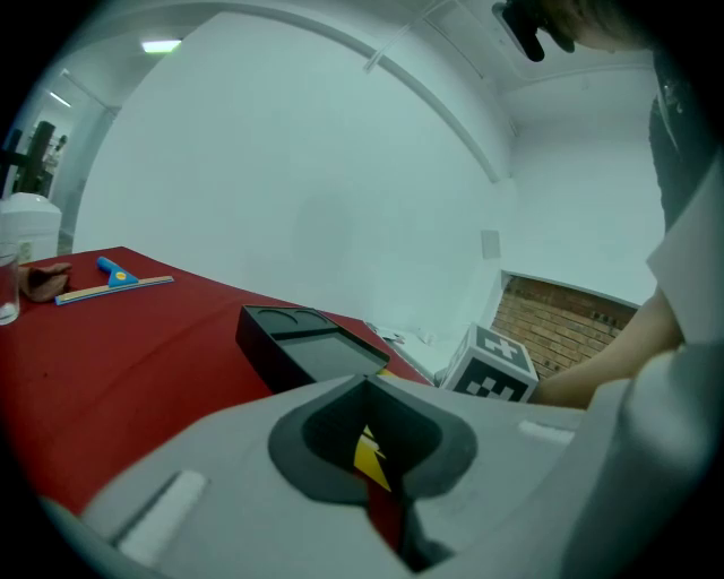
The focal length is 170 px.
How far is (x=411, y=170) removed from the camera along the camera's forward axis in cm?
76.1

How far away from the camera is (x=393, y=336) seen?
0.768 metres

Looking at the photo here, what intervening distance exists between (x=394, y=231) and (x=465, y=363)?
768 mm

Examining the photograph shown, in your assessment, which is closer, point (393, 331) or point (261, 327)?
point (261, 327)

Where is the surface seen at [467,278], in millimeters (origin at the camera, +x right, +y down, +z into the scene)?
(768, -87, 1155)

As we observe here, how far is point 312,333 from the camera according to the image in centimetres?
35.0

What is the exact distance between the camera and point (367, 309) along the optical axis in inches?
32.94

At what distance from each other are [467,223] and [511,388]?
123.1cm

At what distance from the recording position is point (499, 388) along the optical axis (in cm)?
10.3

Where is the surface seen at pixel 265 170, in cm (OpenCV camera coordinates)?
(-37.3, -45.4, 51.2)

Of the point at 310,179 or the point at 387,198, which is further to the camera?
the point at 387,198

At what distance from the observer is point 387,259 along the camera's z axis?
82.1 centimetres

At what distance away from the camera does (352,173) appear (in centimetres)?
65.1

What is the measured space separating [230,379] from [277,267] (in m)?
0.490

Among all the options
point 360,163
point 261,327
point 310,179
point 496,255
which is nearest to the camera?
point 261,327

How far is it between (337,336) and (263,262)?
0.436 m

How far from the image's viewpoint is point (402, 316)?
3.098 ft

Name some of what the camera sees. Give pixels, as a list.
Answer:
- strip light (162,46)
